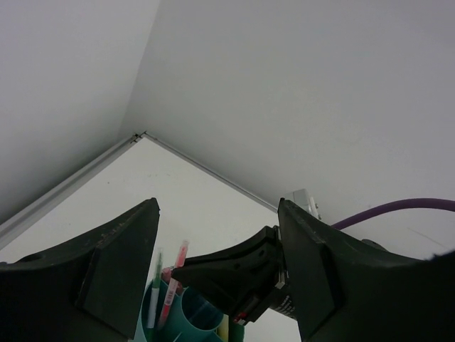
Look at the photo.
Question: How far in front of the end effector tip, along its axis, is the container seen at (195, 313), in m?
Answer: 0.009 meters

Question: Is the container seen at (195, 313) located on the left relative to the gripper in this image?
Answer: yes

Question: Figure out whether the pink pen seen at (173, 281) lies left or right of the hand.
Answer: left

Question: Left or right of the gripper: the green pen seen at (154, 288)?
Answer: left

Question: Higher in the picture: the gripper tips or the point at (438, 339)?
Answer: the gripper tips

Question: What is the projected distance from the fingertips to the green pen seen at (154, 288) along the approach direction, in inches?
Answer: 1.3 inches

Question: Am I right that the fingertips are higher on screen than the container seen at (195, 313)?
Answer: yes

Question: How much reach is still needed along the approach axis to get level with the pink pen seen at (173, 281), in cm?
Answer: 3.3 centimeters

